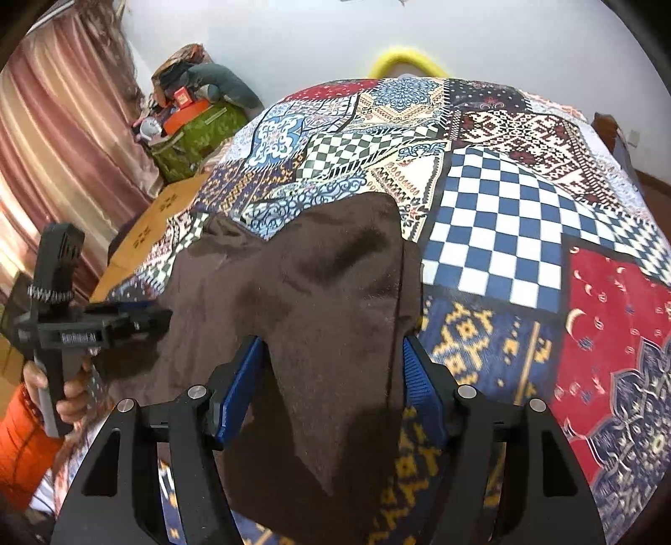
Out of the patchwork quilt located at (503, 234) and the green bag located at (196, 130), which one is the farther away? That's the green bag.
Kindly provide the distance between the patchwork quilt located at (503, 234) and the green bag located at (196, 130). 148.8 centimeters
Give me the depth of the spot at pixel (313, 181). The depth is 32.4 centimeters.
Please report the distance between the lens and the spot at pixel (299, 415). Around 10.0 centimeters.
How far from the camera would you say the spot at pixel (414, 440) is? 8.5 centimeters or so.
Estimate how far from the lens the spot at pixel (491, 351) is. Around 10.0 centimeters.
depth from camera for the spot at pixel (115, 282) 52.2 centimeters, roughly.
